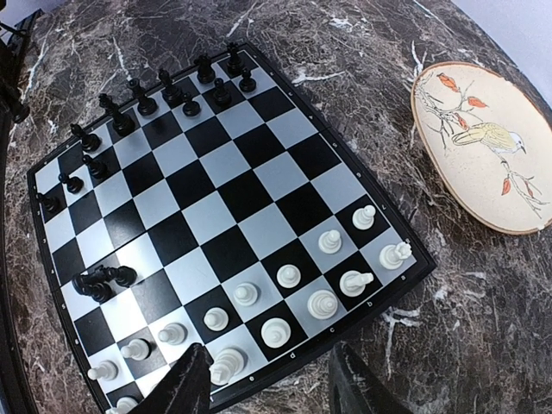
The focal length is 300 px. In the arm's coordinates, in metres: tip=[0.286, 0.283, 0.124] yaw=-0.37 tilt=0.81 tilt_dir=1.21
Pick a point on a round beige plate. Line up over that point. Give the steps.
Round beige plate: pixel (486, 135)
Spot straight below the gripper: (272, 338)
Offset right in the picture ≈ 0.219 m
Offset up in the picture ≈ 0.166 m
Picture right, in the arm's axes = (cos(yaw), sin(yaw)) = (cos(-0.37), sin(-0.37)) = (0.932, -0.362)
Picture up, in the arm's axes = (-sin(yaw), cos(yaw)) = (0.362, 0.932)
Move = offset right × picture right + offset up × picture up = 0.219 × (0.932, -0.362) + 0.166 × (0.362, 0.932) = (0.264, 0.075) m
Goal = tip + move = (0.286, 0.283) + (0.264, 0.075) = (0.550, 0.358) m
Distance to move = √(0.264² + 0.075²) = 0.274 m
Lined up already (within 0.02 m)? 0.274 ≥ 0.02, so no
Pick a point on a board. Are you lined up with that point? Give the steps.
Board: pixel (219, 197)
Spot straight below the gripper: (272, 338)
Offset right in the picture ≈ -0.039 m
Offset up in the picture ≈ 0.102 m
Picture right, in the arm's axes = (cos(yaw), sin(yaw)) = (cos(-0.37), sin(-0.37)) = (0.932, -0.362)
Picture up, in the arm's axes = (-sin(yaw), cos(yaw)) = (0.362, 0.932)
Move = offset right × picture right + offset up × picture up = -0.039 × (0.932, -0.362) + 0.102 × (0.362, 0.932) = (0.001, 0.109) m
Goal = tip + move = (0.286, 0.283) + (0.001, 0.109) = (0.287, 0.392) m
Distance to move = √(0.001² + 0.109²) = 0.109 m
Lined up (within 0.02 m)? 0.109 ≥ 0.02, so no
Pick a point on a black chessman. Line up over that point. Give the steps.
Black chessman: pixel (147, 103)
Spot straight below the gripper: (272, 338)
Offset right in the picture ≈ -0.112 m
Offset up in the picture ≈ 0.192 m
Picture right, in the arm's axes = (cos(yaw), sin(yaw)) = (cos(-0.37), sin(-0.37)) = (0.932, -0.362)
Picture up, in the arm's axes = (-sin(yaw), cos(yaw)) = (0.362, 0.932)
Move = offset right × picture right + offset up × picture up = -0.112 × (0.932, -0.362) + 0.192 × (0.362, 0.932) = (-0.035, 0.219) m
Goal = tip + move = (0.286, 0.283) + (-0.035, 0.219) = (0.251, 0.502) m
Distance to move = √((-0.035)² + 0.219²) = 0.222 m
Lined up already (within 0.02 m)? 0.222 ≥ 0.02, so no
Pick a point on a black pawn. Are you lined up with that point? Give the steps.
Black pawn: pixel (247, 84)
Spot straight below the gripper: (272, 338)
Offset right in the picture ≈ -0.020 m
Offset up in the picture ≈ 0.211 m
Picture right, in the arm's axes = (cos(yaw), sin(yaw)) = (cos(-0.37), sin(-0.37)) = (0.932, -0.362)
Picture up, in the arm's axes = (-sin(yaw), cos(yaw)) = (0.362, 0.932)
Move = offset right × picture right + offset up × picture up = -0.020 × (0.932, -0.362) + 0.211 × (0.362, 0.932) = (0.058, 0.204) m
Goal = tip + move = (0.286, 0.283) + (0.058, 0.204) = (0.344, 0.487) m
Distance to move = √(0.058² + 0.204²) = 0.212 m
Lined up (within 0.02 m)? 0.212 ≥ 0.02, so no
